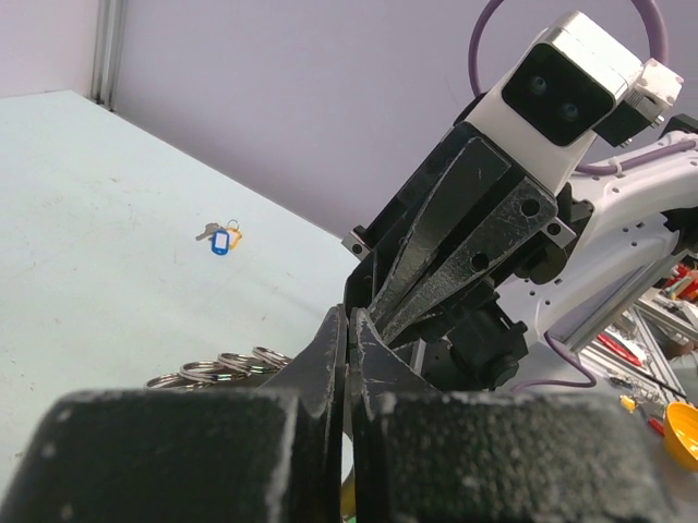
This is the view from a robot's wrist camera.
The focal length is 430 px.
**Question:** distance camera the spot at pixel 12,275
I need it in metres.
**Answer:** 0.431 metres

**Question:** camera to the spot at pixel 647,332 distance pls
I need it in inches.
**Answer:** 40.5 inches

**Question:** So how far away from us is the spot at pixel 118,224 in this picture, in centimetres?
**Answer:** 55.4 centimetres

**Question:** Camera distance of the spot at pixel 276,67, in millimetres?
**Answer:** 740 millimetres

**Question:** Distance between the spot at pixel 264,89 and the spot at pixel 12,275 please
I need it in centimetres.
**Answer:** 50.2 centimetres

